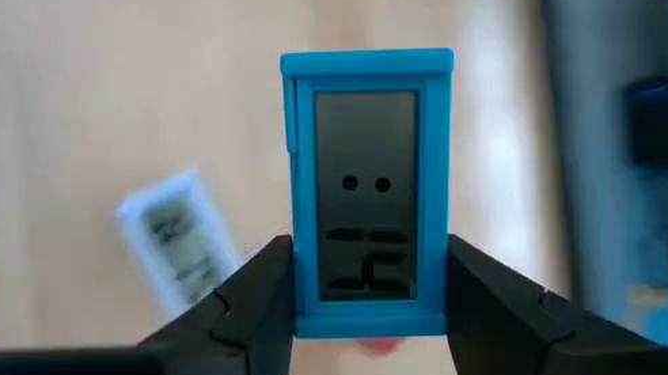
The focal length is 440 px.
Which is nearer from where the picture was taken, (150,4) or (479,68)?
(150,4)

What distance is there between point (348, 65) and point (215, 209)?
0.143 m

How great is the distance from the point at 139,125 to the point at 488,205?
0.847ft

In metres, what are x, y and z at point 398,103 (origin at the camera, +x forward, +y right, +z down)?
(0.090, 0.013, -0.017)

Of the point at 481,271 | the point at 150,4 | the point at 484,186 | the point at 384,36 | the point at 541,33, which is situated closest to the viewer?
the point at 481,271

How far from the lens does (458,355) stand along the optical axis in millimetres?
90

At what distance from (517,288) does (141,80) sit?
0.181 metres

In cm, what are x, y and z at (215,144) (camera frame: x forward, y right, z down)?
(21.5, -5.8, -2.1)

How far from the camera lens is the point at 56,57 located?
0.177 metres

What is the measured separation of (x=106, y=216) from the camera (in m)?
0.184

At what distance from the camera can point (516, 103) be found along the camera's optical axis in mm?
378

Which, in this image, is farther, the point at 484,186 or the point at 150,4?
the point at 484,186

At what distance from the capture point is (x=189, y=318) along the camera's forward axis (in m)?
0.066

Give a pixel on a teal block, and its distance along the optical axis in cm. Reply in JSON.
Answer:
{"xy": [367, 190], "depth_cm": 9.2}

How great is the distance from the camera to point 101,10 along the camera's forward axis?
0.618ft

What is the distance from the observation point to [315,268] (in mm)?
94

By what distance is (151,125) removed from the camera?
0.198 meters

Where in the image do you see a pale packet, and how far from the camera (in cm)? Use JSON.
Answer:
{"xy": [175, 245], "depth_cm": 19.0}

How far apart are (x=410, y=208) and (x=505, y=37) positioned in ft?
1.108
